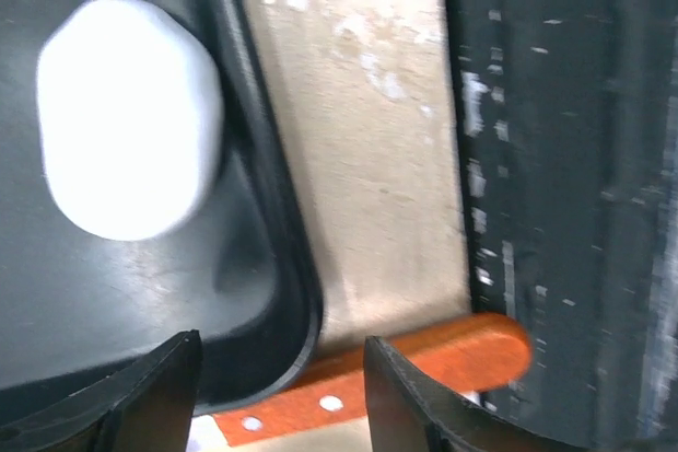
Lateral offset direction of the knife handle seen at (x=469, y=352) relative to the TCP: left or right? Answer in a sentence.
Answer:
The knife handle seen at (x=469, y=352) lies to the gripper's right.
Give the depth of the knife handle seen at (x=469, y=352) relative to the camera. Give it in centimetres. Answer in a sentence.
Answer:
In camera coordinates, the knife handle seen at (x=469, y=352) has a depth of 15.7 cm.
